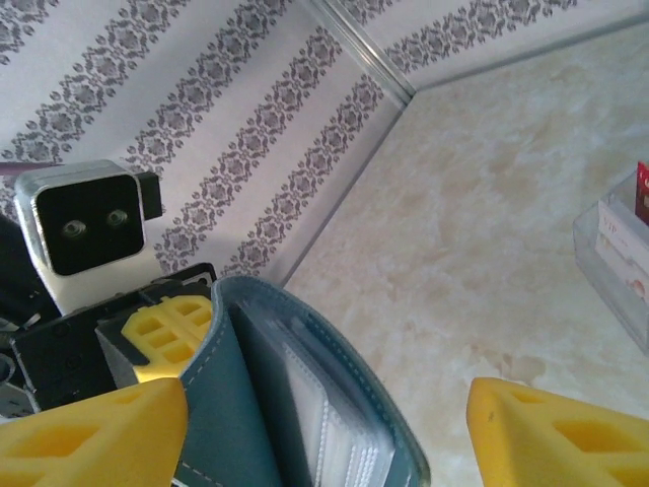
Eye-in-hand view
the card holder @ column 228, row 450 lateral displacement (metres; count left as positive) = 0.027
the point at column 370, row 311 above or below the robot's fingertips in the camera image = above
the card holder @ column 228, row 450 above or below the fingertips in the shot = below
